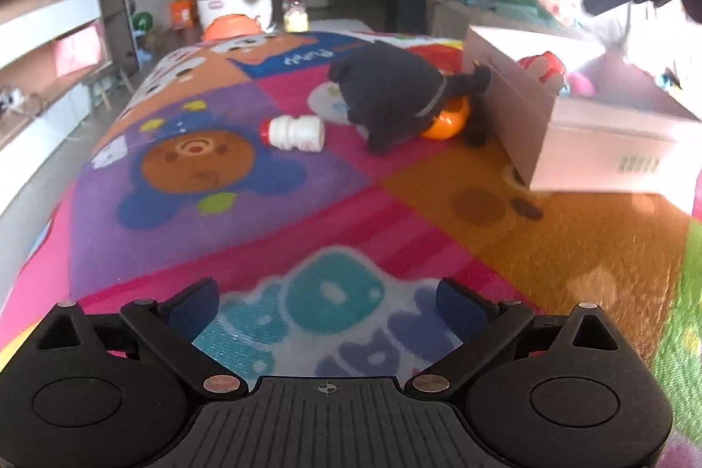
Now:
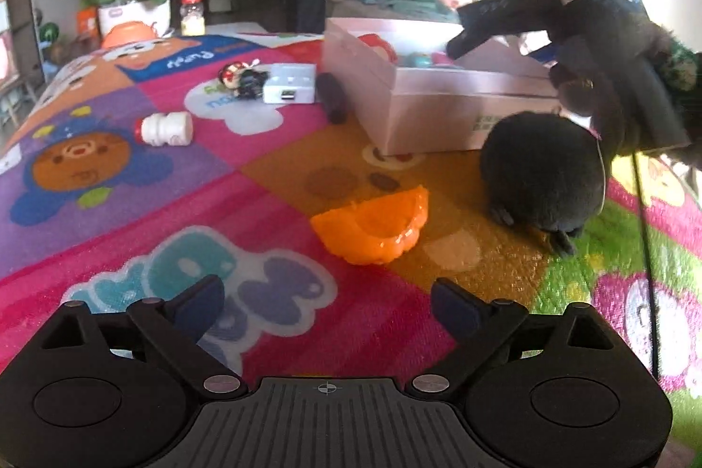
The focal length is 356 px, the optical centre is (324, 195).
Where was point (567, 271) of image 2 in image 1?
[684, 316]
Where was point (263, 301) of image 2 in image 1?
[415, 336]
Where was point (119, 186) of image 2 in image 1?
[245, 193]
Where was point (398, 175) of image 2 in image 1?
[540, 202]
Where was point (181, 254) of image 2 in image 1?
[323, 277]
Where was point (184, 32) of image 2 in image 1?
[287, 27]
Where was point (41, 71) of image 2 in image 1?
[135, 58]
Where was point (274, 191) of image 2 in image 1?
[419, 211]
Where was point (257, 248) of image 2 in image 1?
[407, 275]
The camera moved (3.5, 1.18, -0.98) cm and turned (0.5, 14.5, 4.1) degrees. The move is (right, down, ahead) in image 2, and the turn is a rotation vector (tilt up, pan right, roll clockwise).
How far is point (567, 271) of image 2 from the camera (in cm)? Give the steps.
In image 1: (684, 316)
Lens distortion: too large to triangulate
Estimated depth: about 17.3 cm
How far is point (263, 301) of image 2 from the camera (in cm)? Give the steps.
In image 1: (415, 336)
Lens distortion: too large to triangulate
Estimated depth: about 15.7 cm
